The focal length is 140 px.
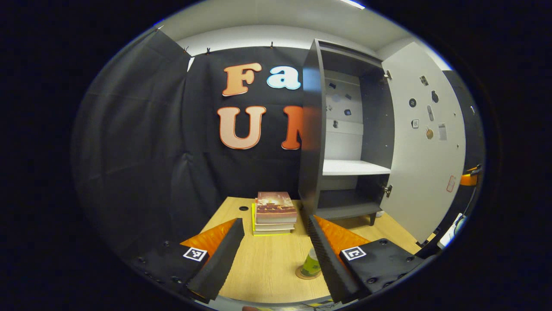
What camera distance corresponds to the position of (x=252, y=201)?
0.831 meters

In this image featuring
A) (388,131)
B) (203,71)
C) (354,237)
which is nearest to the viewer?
(354,237)

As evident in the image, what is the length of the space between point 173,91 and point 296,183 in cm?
110.6

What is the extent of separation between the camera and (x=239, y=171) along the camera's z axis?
2.985 feet

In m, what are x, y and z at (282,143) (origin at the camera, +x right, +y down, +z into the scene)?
(0.045, -0.102, 0.867)

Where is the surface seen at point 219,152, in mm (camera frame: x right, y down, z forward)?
(-382, -40, 896)

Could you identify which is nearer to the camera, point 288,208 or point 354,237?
point 354,237

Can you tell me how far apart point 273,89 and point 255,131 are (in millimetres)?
347

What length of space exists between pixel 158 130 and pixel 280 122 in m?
0.766

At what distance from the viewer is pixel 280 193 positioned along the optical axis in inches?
27.60

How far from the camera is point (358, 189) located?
66.5 centimetres

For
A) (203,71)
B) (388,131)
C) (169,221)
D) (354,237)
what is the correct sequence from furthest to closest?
(203,71), (169,221), (388,131), (354,237)

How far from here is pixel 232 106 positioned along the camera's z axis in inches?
32.78

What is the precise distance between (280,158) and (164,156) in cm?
73.4

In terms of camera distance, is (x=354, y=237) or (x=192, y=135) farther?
(x=192, y=135)

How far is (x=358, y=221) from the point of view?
1.814ft

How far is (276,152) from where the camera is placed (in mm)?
873

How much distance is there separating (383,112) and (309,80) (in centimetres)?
40.3

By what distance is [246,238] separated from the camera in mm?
477

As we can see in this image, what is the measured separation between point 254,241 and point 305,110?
733 millimetres

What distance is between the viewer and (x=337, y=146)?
2.260ft

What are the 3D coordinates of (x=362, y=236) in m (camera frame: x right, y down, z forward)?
(0.393, 0.399, 0.431)

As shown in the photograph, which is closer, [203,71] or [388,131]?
[388,131]
